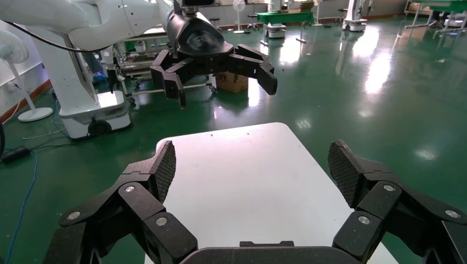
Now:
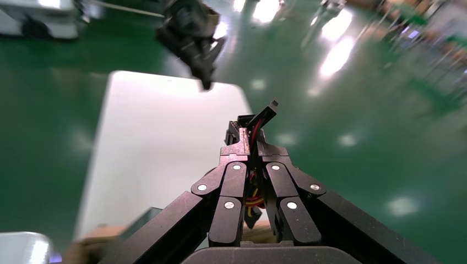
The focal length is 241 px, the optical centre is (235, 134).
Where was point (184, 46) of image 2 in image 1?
moved
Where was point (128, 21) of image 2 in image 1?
[170, 99]
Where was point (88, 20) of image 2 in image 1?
[138, 108]
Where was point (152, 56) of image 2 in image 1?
[197, 121]
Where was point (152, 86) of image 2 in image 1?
[195, 144]
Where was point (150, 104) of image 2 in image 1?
[197, 162]
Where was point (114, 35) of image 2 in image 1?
[160, 114]
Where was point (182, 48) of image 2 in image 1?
moved
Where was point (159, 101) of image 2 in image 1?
[205, 157]
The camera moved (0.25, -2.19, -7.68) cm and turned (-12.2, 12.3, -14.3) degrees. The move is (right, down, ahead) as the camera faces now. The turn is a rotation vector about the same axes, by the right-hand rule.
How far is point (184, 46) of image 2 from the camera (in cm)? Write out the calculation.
Same point in image 1: it moved, so can't triangulate
Depth ~ 35.0 cm
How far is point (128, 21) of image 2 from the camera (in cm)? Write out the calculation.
Same point in image 1: (170, 99)
Lens distortion: small
Without the rotation = (170, 99) rotated by (12.2, -12.3, 14.3) degrees = (124, 14)
Shift in y = 14 - 21 = -7 px, too small to triangulate
Depth ~ 248.5 cm
